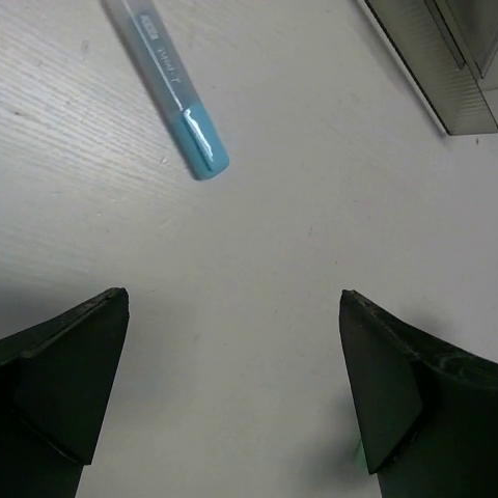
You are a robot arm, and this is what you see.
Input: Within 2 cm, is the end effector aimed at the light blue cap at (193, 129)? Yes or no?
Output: no
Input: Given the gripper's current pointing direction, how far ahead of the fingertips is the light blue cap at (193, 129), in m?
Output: approx. 0.130 m
